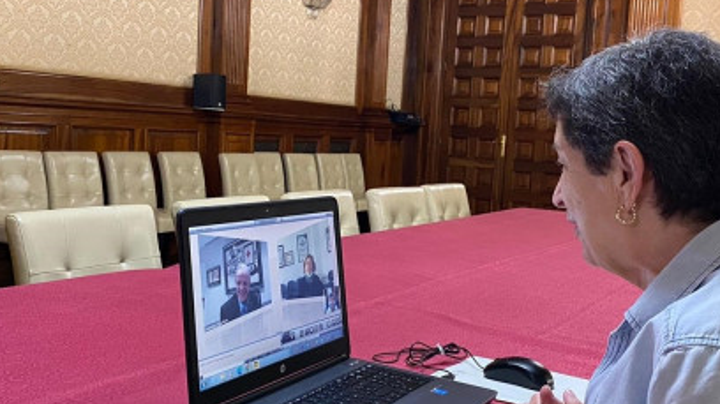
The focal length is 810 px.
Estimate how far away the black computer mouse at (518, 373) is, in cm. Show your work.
Edges: (484, 366), (553, 383)
Actual size ≈ 11.6 cm
Apparent size = √((553 − 484)² + (383 − 366)²) = 71 px
Depth = focal length × actual size / apparent size = 810 × 11.6 / 71 = 132.3 cm
